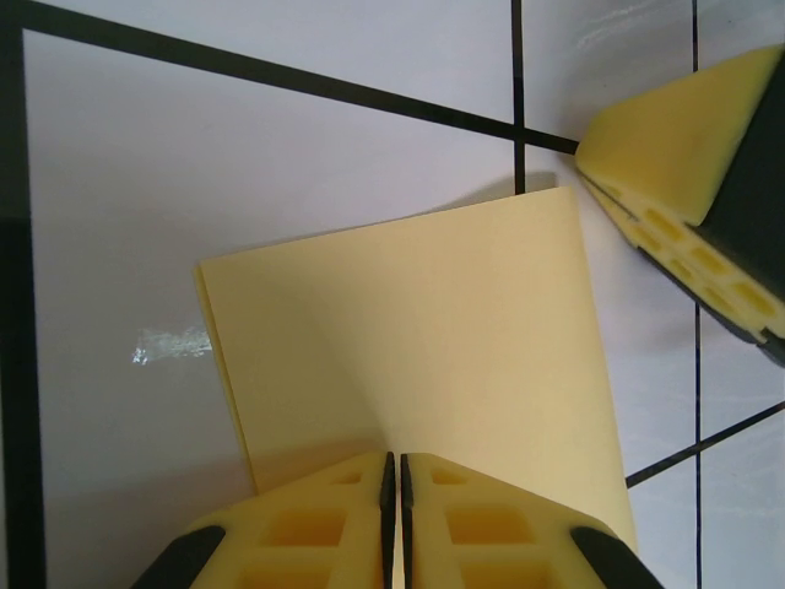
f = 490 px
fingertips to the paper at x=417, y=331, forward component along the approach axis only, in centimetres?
1.9 centimetres more.

